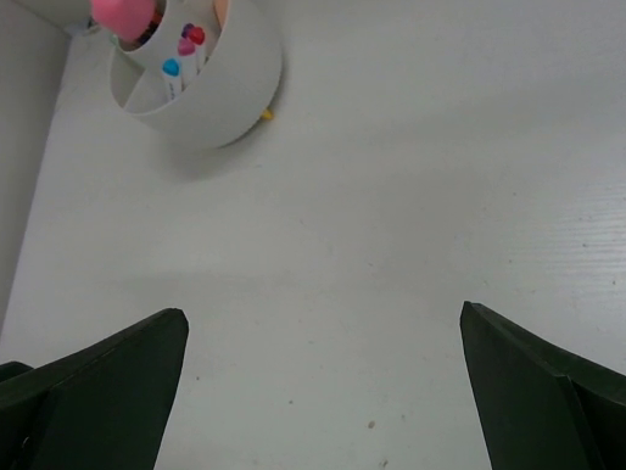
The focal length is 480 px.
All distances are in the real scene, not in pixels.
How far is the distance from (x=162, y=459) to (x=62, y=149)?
1.479 ft

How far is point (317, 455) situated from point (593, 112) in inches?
12.03

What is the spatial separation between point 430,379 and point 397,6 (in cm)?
31.7

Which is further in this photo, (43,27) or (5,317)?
(43,27)

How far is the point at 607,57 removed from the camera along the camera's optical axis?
31.2 cm

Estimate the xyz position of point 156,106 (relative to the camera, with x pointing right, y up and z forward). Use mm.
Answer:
(-140, 115, 443)

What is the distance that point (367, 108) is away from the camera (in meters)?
0.412

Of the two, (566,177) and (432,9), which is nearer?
(566,177)

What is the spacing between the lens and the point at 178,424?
16.79 inches

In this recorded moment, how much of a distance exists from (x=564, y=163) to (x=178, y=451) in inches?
15.13

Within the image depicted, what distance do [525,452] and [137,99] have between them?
1.410 ft

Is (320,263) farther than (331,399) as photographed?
Yes

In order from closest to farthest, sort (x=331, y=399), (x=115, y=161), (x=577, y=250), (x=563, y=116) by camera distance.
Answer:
(x=577, y=250) < (x=563, y=116) < (x=331, y=399) < (x=115, y=161)

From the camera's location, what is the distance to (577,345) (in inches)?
10.87

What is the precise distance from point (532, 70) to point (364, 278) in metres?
0.194

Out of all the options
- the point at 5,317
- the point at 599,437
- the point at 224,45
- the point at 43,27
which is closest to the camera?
the point at 599,437

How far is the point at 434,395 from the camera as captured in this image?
0.314m

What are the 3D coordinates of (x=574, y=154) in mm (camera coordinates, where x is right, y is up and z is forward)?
(171, 53, 307)

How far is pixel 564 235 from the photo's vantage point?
0.297 m

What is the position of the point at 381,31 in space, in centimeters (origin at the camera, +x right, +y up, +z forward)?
(6.1, 18.0, 42.8)

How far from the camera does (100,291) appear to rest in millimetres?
542

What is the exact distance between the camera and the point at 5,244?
27.22 inches

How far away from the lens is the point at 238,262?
443 millimetres
